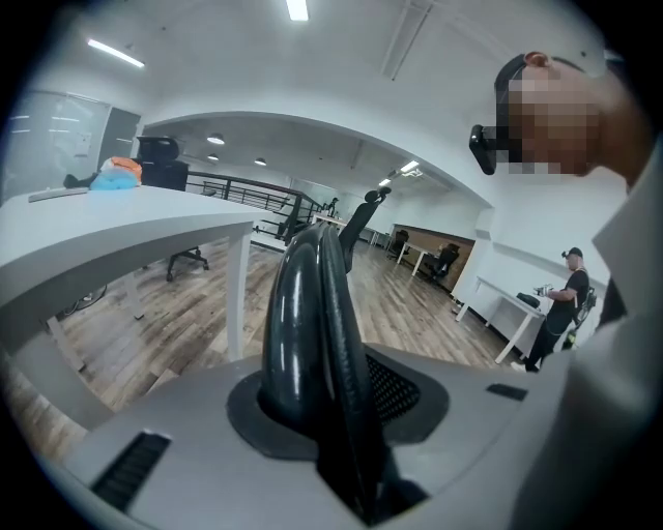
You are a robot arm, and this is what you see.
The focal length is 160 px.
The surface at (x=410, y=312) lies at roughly 6.2 ft from the camera.
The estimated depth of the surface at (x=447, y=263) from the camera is 11.1 ft.
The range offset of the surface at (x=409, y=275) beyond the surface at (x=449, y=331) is 7.1 ft.
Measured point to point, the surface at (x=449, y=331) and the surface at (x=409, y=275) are 7.5 ft apart.
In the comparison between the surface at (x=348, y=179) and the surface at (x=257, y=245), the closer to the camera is the surface at (x=257, y=245).
